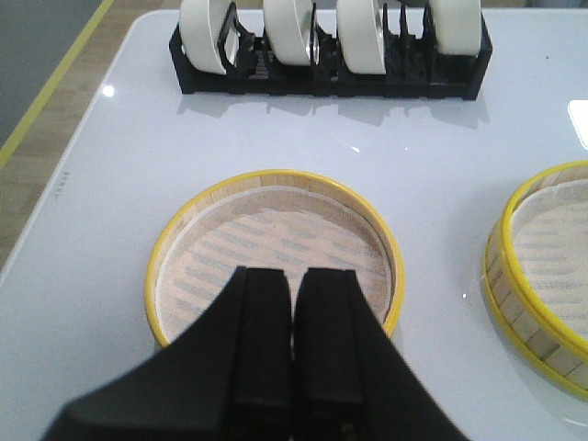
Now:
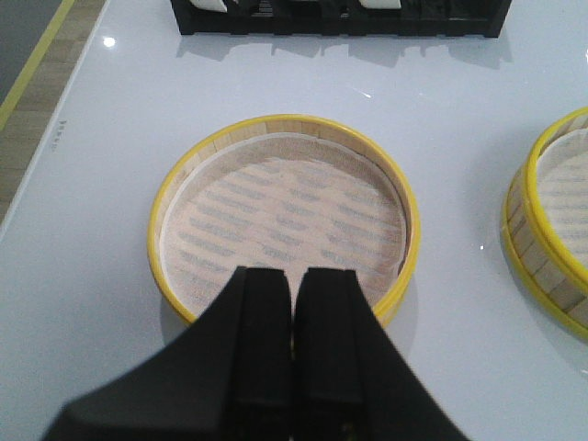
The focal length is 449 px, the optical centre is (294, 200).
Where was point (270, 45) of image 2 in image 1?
[265, 104]
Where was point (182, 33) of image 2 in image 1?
[183, 92]
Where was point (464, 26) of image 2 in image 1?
[444, 90]
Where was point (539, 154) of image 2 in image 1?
[514, 209]
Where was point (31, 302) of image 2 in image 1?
[28, 348]
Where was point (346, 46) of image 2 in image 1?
[336, 106]
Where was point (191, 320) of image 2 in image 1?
hidden
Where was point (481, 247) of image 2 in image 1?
[463, 297]
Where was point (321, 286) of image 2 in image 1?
on the gripper
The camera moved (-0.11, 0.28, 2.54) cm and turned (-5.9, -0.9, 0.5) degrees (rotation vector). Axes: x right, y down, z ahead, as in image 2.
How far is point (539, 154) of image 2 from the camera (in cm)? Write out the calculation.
In image 1: (514, 209)
Lens distortion: small
With the camera's turn undone = (514, 209) rotated by (5.9, 0.9, -0.5) degrees = (523, 161)
Shift in x = 523 - 539 = -16 px
Pixels from centre = 523 - 294 = 229 px
Depth = (focal length * move right - pixels from centre * move ahead) / shift = (449 * (-0.11) - 229 * 2.54) / (-16) = (-49.39 - 581.66) / (-16) = -631.05 / (-16) = 39.4 cm
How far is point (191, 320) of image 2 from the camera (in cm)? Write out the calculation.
In image 1: hidden, so can't triangulate
Estimated depth: about 32.5 cm
